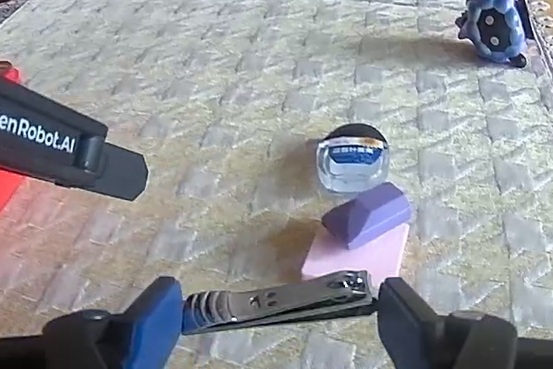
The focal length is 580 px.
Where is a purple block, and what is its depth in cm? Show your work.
Location: (382, 207)
Edge pixels: (332, 234), (406, 197)
Apparent size = sqrt((406 - 332)^2 + (234 - 197)^2) = 83 px
Actual size ≈ 3.8 cm
Distance = focal length * actual size / apparent size = 580 * 3.8 / 83 = 26.6 cm
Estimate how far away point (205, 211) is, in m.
0.300
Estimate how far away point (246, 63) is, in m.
0.426
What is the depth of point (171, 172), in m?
0.331
